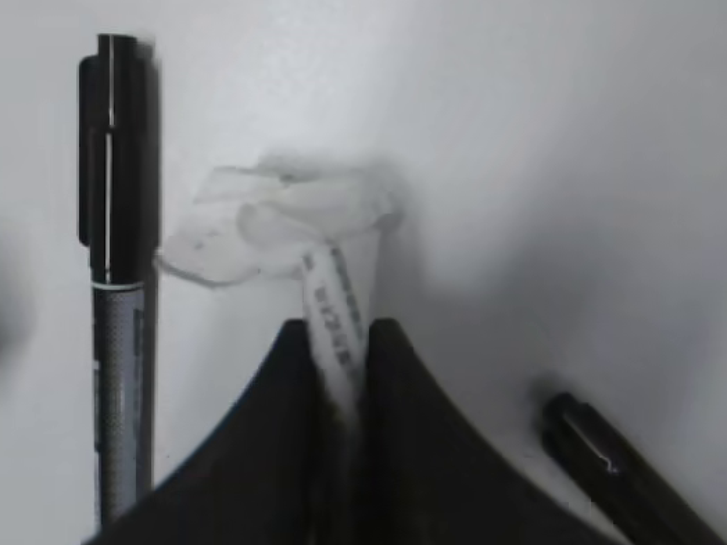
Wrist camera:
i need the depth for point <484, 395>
144mm
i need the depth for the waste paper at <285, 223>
126mm
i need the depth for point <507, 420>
145mm
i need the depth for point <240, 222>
133mm
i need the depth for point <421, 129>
132mm
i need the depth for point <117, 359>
139mm
